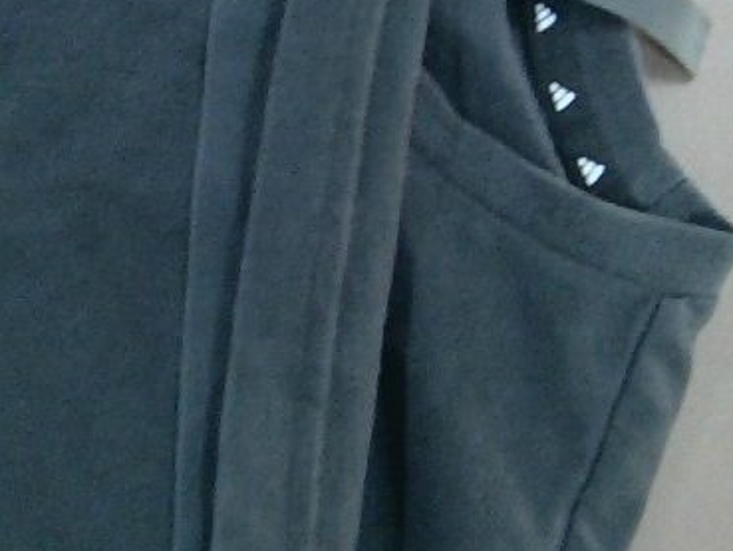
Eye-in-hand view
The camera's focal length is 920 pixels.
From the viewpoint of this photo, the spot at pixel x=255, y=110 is 19.8 centimetres away.
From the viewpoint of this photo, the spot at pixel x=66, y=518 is 18.3 centimetres away.
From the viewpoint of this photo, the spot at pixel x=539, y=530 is 20.9 centimetres away.
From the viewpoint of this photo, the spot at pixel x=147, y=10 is 19.6 centimetres away.
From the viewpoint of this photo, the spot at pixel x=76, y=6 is 19.2 centimetres away.
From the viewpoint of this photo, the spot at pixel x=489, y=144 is 20.8 centimetres away.
